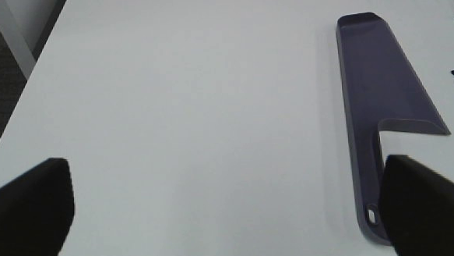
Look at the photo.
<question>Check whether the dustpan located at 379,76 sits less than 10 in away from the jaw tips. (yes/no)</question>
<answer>No.</answer>
